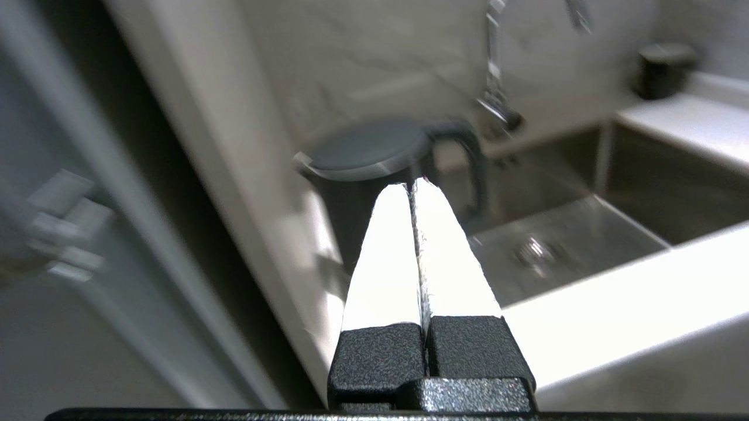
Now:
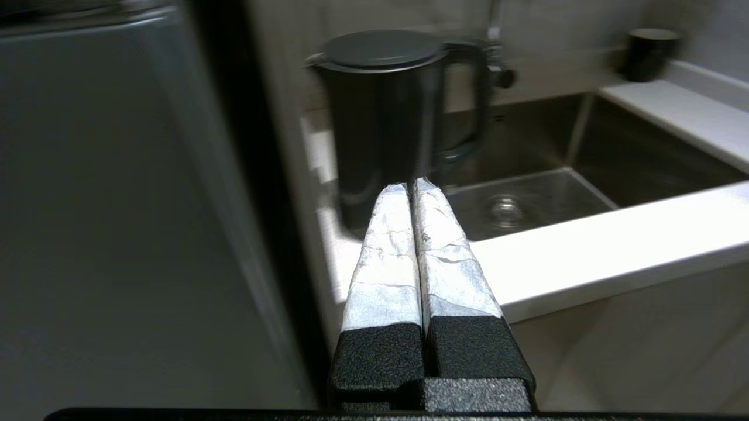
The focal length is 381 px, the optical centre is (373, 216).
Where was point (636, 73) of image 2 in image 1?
[654, 91]
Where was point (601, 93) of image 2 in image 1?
[620, 119]
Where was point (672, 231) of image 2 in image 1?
[714, 279]
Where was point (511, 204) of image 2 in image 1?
[541, 244]
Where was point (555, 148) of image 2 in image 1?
[580, 178]
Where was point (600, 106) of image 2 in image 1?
[621, 131]
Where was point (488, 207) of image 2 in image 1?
[516, 250]
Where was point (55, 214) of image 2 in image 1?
out of view
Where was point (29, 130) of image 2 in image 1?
out of view
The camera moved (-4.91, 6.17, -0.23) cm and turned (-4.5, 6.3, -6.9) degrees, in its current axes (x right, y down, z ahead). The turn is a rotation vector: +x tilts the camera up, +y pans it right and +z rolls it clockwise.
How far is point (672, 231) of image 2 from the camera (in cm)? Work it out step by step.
Same point in image 1: (714, 279)
Lens distortion: small
Without the rotation = (714, 279) rotated by (4.5, -6.3, 6.9) degrees = (634, 279)
Shift in y = 279 − 231 = 48 px
Pixels from centre = 279 − 216 = 63 px
Depth = (focal length × move down − pixels from centre × move ahead) / shift = (381 × 6.17 − 63 × (-0.23)) / 48 = (2350.77 − (-14.49)) / 48 = 2365.26 / 48 = 49.3 cm
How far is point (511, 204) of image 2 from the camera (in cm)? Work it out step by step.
Same point in image 1: (541, 244)
Lens distortion: small
Without the rotation = (541, 244) rotated by (4.5, -6.3, 6.9) degrees = (490, 230)
Shift in y = 230 − 204 = 26 px
Pixels from centre = 230 − 216 = 14 px
Depth = (focal length × move down − pixels from centre × move ahead) / shift = (381 × 6.17 − 14 × (-0.23)) / 26 = (2350.77 − (-3.22)) / 26 = 2353.99 / 26 = 90.5 cm
